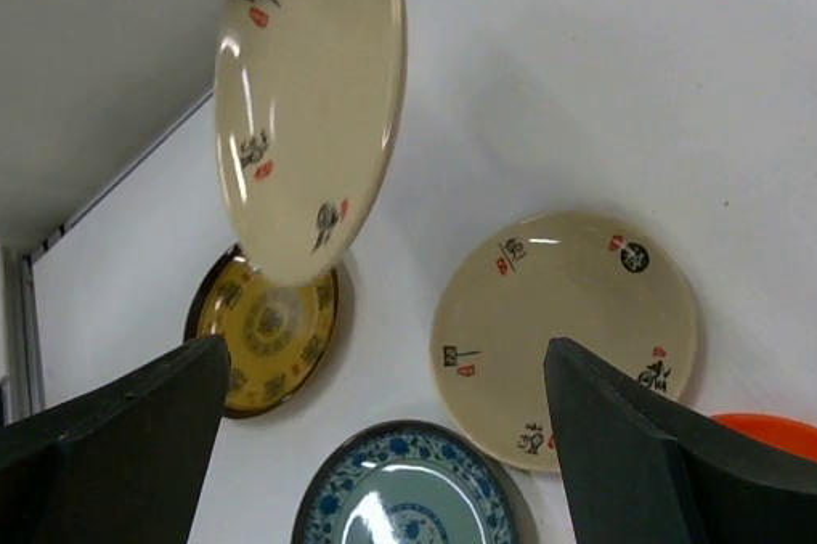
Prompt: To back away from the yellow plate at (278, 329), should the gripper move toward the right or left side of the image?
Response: right

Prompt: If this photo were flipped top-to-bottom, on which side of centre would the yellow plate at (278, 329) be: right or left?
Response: left

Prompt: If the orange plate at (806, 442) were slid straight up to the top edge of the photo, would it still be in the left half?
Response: no

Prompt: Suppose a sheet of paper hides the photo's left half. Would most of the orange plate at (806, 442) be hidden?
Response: no

